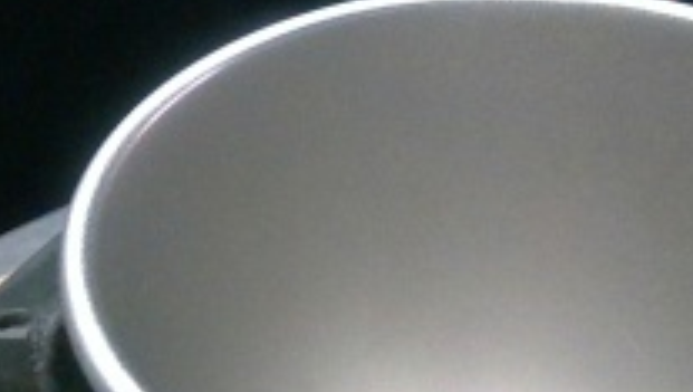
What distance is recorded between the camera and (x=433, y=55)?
0.377ft

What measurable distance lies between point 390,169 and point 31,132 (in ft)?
3.557

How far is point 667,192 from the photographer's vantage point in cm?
10.8

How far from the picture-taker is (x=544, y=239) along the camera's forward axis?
13.0 centimetres

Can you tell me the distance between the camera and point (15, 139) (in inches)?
42.54

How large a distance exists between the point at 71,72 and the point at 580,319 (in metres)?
1.105

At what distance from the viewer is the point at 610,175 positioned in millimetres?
117

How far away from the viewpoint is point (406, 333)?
0.450ft

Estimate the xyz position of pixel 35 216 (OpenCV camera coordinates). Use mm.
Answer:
(-467, 30, 1141)

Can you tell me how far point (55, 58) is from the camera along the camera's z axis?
1093 mm

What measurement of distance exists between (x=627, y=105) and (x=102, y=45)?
3.731 feet

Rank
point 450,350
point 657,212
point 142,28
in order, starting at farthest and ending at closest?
1. point 142,28
2. point 450,350
3. point 657,212

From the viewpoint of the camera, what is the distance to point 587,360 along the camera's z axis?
5.18 inches

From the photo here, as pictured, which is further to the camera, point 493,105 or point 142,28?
point 142,28

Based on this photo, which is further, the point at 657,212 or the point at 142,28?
the point at 142,28

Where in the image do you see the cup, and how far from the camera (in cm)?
(537, 276), 13.3 cm

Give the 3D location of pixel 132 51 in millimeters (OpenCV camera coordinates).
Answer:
(-340, -231, 1195)
